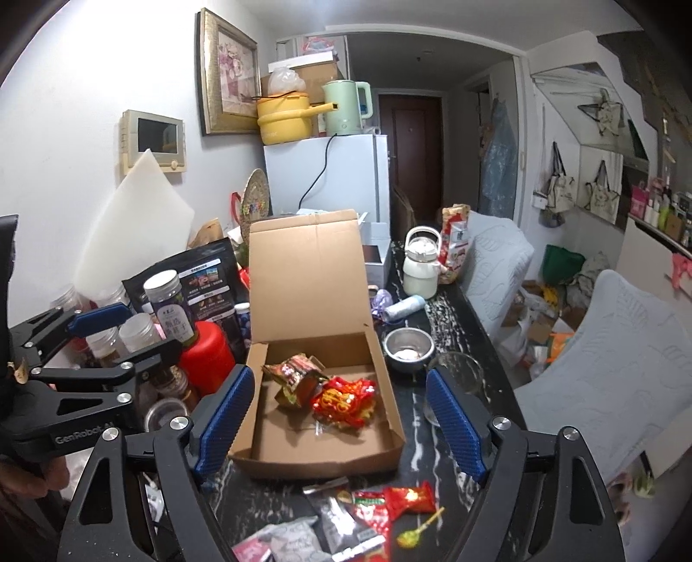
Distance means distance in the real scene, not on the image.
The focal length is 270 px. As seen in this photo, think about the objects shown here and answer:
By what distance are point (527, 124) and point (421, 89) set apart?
233.6cm

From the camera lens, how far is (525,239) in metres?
0.60

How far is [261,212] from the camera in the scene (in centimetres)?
80.5

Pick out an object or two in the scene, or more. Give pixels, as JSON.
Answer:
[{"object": "open cardboard box", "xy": [391, 440]}]

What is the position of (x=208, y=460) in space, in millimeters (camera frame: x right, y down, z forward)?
(-43, 53, 66)

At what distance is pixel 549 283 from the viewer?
5.744 ft

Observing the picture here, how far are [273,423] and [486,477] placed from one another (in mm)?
433

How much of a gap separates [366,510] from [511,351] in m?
1.58

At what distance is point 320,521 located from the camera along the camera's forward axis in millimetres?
254

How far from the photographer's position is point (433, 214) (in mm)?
3799

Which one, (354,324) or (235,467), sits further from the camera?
(354,324)

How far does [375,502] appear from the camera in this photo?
284 millimetres

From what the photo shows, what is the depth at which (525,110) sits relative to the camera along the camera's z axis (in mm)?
1176

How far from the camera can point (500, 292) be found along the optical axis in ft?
2.06

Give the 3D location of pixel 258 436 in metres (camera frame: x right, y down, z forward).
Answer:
(-0.142, 0.244, 0.396)

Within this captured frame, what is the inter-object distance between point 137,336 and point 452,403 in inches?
14.76

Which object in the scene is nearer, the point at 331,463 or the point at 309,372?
the point at 331,463

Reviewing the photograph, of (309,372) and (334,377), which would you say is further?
(334,377)
